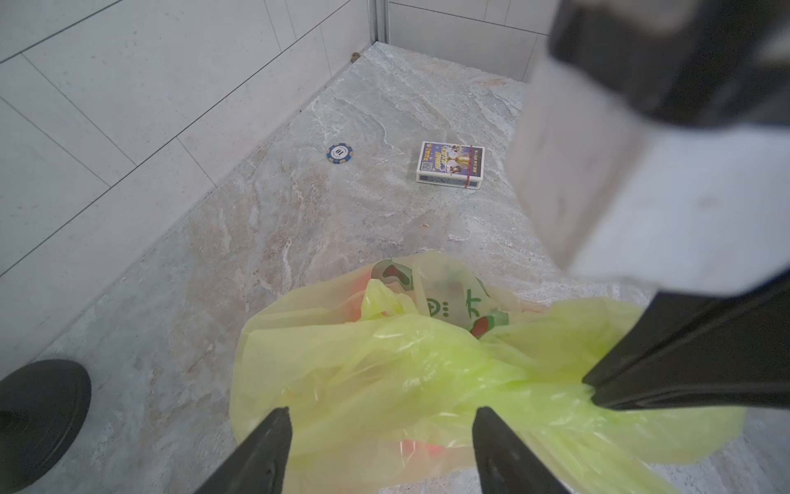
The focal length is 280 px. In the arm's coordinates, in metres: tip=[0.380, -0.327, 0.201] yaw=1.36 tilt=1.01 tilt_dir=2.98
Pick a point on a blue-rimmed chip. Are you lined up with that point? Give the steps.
Blue-rimmed chip: pixel (341, 151)
Going straight down, the gripper lands at: (399, 427)
Offset right in the image ~ -0.078 m
Offset up in the image ~ 0.339 m
Image right, in the arm's axes = (cos(yaw), sin(yaw)) = (cos(1.36), sin(1.36)) = (0.209, 0.978)
Image up, in the arm's axes = (-sin(yaw), cos(yaw)) = (-0.978, 0.209)
Move = offset right * image right + offset up * image up = -0.078 * (0.209, 0.978) + 0.339 * (-0.978, 0.209) = (-0.348, -0.005) m
Target = tip + move = (0.380, -0.327) + (-0.348, -0.005) = (0.032, -0.332) m
Distance to move = sqrt((-0.348)**2 + (-0.005)**2) = 0.348 m
Lined up (within 0.02 m)? 0.348 >= 0.02, so no
